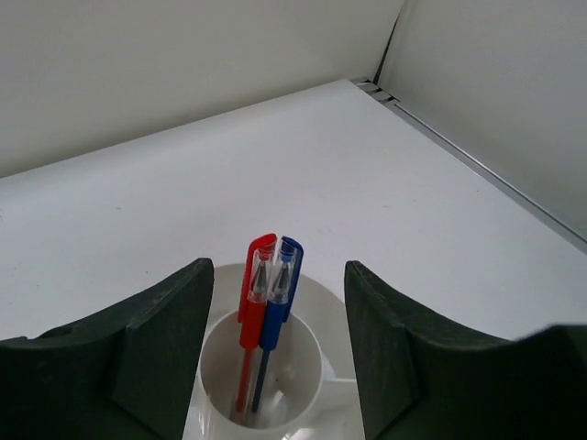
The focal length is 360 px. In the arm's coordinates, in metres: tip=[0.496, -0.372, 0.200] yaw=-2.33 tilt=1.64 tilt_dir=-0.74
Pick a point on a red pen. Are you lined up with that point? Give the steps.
Red pen: at (260, 257)
Spot straight below the gripper: (260, 317)
Error right in the picture ~ -0.005 m
Error up in the picture ~ 0.016 m
Picture right, in the arm's axes = (cos(yaw), sin(yaw)) = (cos(-2.33), sin(-2.33)) = (-0.688, -0.725)
Picture up, in the arm's axes = (-sin(yaw), cos(yaw)) = (0.725, -0.688)
Move = error right * picture right + error up * picture up = -0.005 * (-0.688, -0.725) + 0.016 * (0.725, -0.688) = (0.015, -0.007) m
Goal = tip + move = (0.496, -0.372) + (0.015, -0.007) = (0.511, -0.379) m
Length of the move = sqrt(0.015**2 + (-0.007)**2) = 0.017 m
Lined up (within 0.02 m)? 0.017 < 0.02, so yes
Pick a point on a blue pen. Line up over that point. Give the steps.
Blue pen: at (290, 254)
Spot straight below the gripper: (260, 317)
Error right in the picture ~ 0.009 m
Error up in the picture ~ 0.020 m
Picture right, in the arm's axes = (cos(yaw), sin(yaw)) = (cos(-2.33), sin(-2.33)) = (-0.688, -0.725)
Picture up, in the arm's axes = (-sin(yaw), cos(yaw)) = (0.725, -0.688)
Move = error right * picture right + error up * picture up = 0.009 * (-0.688, -0.725) + 0.020 * (0.725, -0.688) = (0.008, -0.020) m
Goal = tip + move = (0.496, -0.372) + (0.008, -0.020) = (0.504, -0.392) m
Length of the move = sqrt(0.008**2 + (-0.020)**2) = 0.022 m
Already lined up (within 0.02 m)? 0.022 >= 0.02, so no
